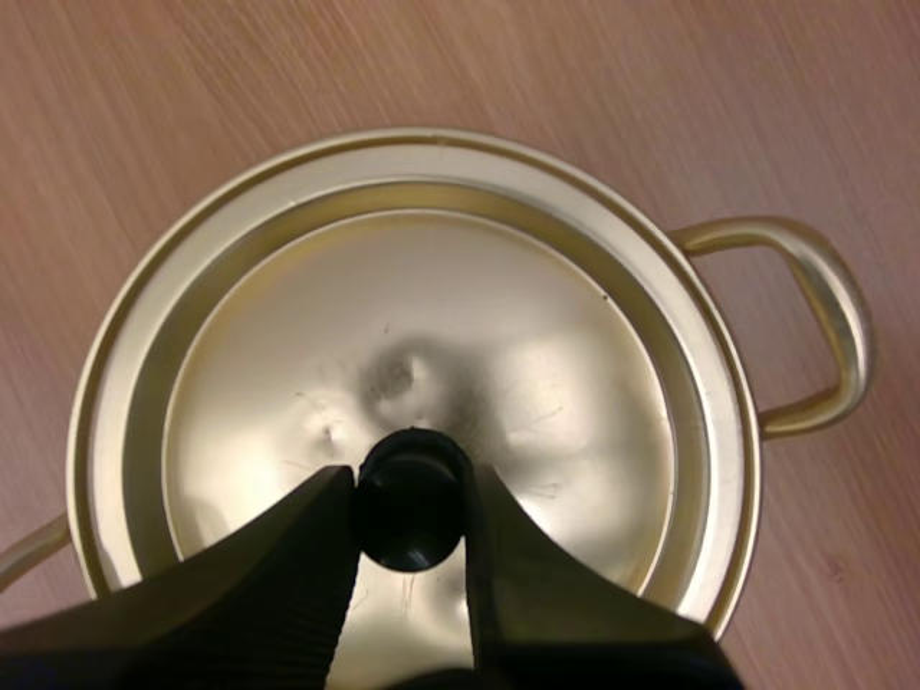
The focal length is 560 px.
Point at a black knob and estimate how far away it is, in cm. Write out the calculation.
Location: (410, 509)
Endpoints: (406, 573), (415, 428)
Apparent size = sqrt((415 - 406)^2 + (573 - 428)^2) = 145 px
True size ≈ 3.1 cm
Depth = focal length * true size / apparent size = 560 * 3.1 / 145 = 12.0 cm
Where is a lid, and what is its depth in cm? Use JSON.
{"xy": [433, 347], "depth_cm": 14.6}
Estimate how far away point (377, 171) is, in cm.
13.6
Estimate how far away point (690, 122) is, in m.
0.203
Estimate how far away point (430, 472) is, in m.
0.118
